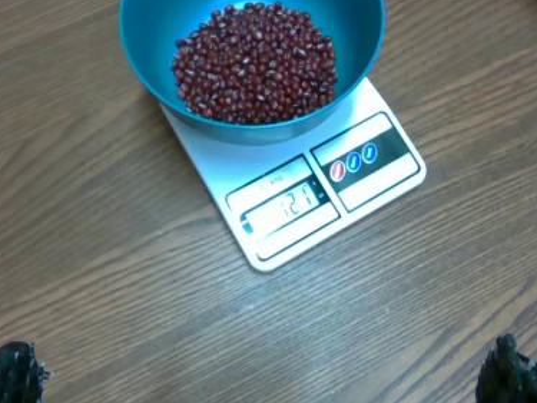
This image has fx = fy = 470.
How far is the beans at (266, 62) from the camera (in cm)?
34.9
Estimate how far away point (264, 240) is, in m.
0.34
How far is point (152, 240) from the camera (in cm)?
35.2
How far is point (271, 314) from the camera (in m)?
0.34
